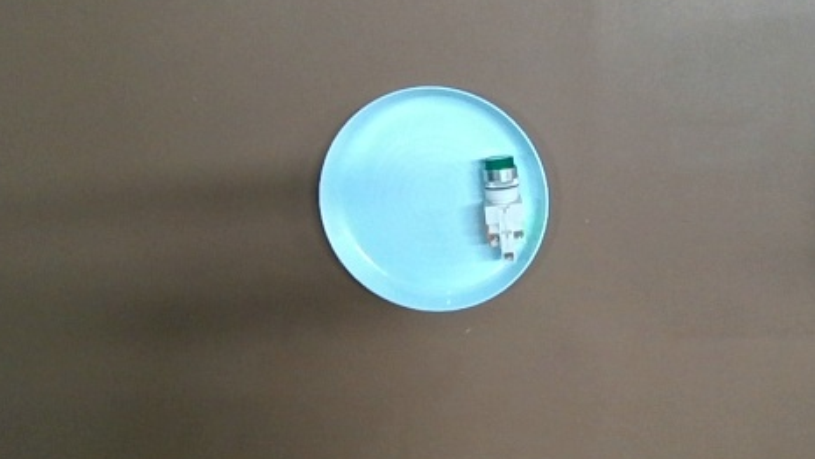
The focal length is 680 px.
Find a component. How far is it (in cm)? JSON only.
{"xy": [503, 212], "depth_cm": 52.3}
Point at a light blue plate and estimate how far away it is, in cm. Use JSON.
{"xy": [403, 177], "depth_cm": 55.4}
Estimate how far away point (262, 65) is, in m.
0.540
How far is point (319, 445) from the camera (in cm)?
63.2
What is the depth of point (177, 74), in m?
0.547
